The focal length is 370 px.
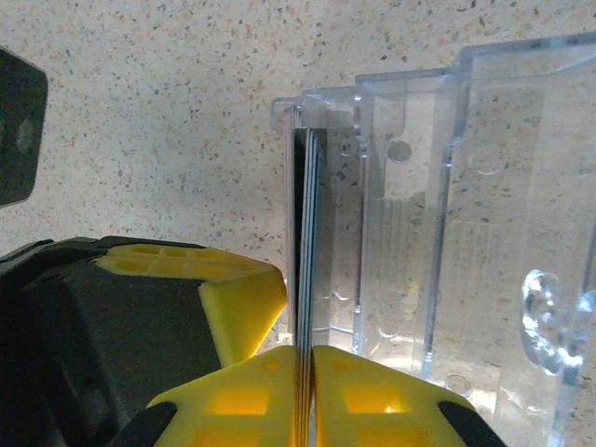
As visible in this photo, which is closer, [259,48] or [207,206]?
[259,48]

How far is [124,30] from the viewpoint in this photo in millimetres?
210

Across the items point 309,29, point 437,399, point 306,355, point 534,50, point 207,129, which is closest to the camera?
point 437,399

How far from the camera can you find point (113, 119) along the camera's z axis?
0.231m

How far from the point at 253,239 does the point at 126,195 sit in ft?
0.336

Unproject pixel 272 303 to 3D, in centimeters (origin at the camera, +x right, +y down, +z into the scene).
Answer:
(-1.0, 2.7, 13.1)

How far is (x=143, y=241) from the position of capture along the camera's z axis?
145 mm

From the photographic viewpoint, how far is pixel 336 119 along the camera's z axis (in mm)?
163

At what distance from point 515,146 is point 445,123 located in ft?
0.089

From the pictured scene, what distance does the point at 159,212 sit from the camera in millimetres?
232

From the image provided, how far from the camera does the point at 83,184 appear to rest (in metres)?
0.260

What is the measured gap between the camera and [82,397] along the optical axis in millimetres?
107

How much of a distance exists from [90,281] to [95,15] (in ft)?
0.646

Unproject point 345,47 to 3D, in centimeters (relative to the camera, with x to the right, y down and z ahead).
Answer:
(2.0, -7.8, 15.8)

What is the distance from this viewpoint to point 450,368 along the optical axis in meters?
0.163

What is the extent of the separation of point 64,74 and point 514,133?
26.9cm

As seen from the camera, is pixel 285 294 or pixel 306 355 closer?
pixel 306 355

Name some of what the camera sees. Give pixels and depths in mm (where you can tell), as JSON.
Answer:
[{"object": "case", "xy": [446, 186], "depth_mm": 150}, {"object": "black cards", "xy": [304, 233]}]
